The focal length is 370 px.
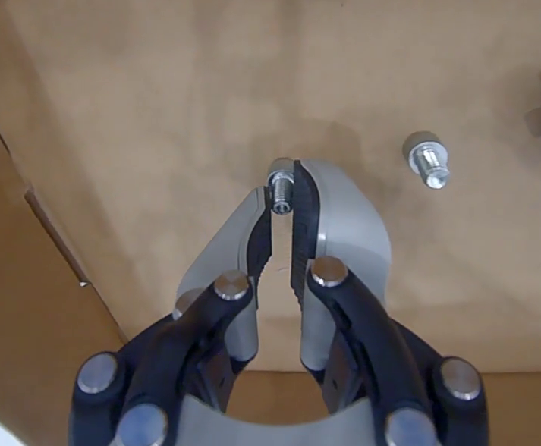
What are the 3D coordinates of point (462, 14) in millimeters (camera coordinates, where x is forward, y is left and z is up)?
(96, -55, 59)

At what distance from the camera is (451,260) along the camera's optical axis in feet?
0.478

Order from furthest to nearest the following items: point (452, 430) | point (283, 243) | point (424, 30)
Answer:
point (283, 243) → point (424, 30) → point (452, 430)

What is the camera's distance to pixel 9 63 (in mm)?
121

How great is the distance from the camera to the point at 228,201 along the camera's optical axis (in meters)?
0.144

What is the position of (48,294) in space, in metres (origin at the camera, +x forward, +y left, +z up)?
(0.160, 0.097, -0.032)

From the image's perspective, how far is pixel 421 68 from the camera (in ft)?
0.349

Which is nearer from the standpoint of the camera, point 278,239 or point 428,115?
point 428,115

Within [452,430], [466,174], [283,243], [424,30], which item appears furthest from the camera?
[283,243]

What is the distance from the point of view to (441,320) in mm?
165

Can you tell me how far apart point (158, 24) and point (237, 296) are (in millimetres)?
87

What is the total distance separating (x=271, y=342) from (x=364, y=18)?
15.1cm

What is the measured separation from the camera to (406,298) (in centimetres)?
16.0

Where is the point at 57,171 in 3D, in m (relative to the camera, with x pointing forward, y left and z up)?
(0.146, 0.087, 0.021)

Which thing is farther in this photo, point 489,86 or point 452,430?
point 489,86

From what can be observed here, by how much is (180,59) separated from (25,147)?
0.078 metres

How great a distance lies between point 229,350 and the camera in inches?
3.44

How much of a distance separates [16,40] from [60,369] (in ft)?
0.451

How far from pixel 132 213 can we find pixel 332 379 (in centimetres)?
10.6

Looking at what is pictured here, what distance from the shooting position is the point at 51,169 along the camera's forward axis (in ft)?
0.478

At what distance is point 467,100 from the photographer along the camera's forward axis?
11.0 cm

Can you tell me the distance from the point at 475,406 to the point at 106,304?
17.3 cm

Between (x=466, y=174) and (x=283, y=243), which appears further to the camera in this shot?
(x=283, y=243)
